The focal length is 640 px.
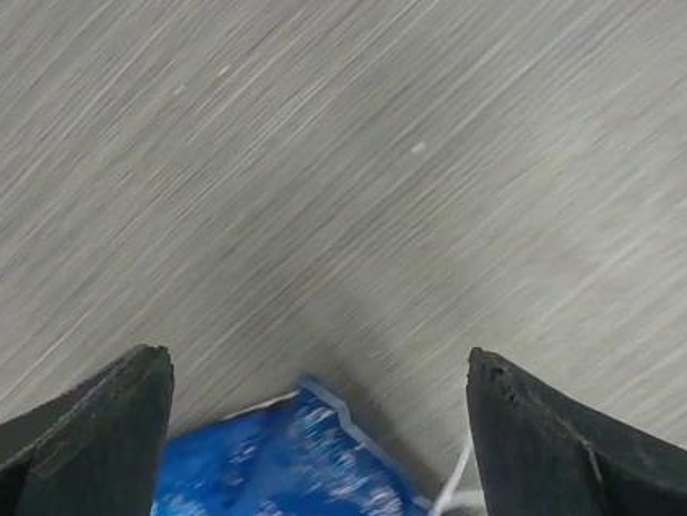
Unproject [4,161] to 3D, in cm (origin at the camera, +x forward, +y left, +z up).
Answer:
(29.5, 15.8, 4.5)

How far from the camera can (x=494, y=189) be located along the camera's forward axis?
10.68 inches

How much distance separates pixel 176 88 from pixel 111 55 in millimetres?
33

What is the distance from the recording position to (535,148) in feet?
0.879

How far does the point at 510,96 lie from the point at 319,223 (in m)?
0.096

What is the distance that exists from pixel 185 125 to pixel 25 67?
0.081 m

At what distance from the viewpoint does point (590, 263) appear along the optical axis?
269 mm

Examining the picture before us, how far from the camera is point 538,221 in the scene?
0.270 m

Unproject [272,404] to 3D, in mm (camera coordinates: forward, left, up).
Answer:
(282, 32, -66)

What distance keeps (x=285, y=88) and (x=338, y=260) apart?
7.8 centimetres

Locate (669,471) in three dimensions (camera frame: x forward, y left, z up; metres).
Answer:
(0.076, -0.039, -0.026)

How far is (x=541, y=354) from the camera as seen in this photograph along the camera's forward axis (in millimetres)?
275

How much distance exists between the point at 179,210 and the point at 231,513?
0.134m

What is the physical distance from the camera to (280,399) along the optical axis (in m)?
0.281

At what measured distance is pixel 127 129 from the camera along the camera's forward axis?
28.7 cm

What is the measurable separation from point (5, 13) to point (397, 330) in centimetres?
22.7

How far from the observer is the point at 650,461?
0.080m

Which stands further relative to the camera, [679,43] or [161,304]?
[161,304]

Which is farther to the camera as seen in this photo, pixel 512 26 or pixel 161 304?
pixel 161 304

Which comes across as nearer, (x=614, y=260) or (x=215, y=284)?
(x=614, y=260)

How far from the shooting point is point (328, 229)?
28.1 cm
